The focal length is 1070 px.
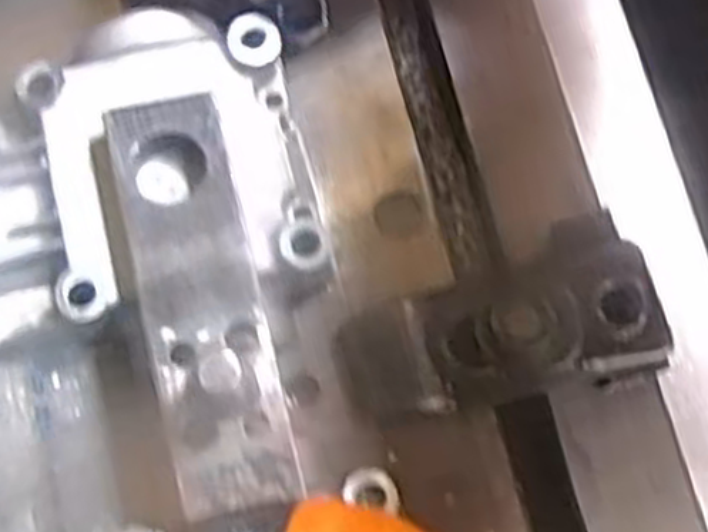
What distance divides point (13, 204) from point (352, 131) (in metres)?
0.149

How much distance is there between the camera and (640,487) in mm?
436

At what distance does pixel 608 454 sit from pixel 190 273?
19.3 cm

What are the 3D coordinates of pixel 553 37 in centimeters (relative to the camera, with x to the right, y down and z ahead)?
(11.3, -12.9, 61.4)

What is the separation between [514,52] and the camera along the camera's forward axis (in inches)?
18.67

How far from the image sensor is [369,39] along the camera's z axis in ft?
1.527

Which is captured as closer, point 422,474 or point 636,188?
point 422,474

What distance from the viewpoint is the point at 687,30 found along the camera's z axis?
0.813m

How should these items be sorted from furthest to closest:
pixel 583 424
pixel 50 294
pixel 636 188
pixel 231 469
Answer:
pixel 636 188, pixel 583 424, pixel 50 294, pixel 231 469

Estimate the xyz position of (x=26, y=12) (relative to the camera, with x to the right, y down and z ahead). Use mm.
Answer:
(-146, -113, 464)

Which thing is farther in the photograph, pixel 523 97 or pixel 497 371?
pixel 523 97

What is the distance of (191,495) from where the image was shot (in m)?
0.328

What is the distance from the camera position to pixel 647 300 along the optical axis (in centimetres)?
42.2

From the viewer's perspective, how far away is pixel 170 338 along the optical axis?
1.126ft

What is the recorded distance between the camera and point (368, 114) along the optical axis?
46.1cm

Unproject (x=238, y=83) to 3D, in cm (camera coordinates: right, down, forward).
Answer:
(-4.3, -6.8, 39.8)

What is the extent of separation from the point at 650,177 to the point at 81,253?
33.6 cm

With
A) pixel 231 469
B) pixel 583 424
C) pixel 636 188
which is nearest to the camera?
pixel 231 469

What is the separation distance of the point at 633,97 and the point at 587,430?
0.241 m

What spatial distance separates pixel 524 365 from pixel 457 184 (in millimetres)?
90

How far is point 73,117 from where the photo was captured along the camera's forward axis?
384 millimetres

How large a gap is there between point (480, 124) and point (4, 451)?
0.771ft

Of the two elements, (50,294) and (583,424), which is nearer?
(50,294)
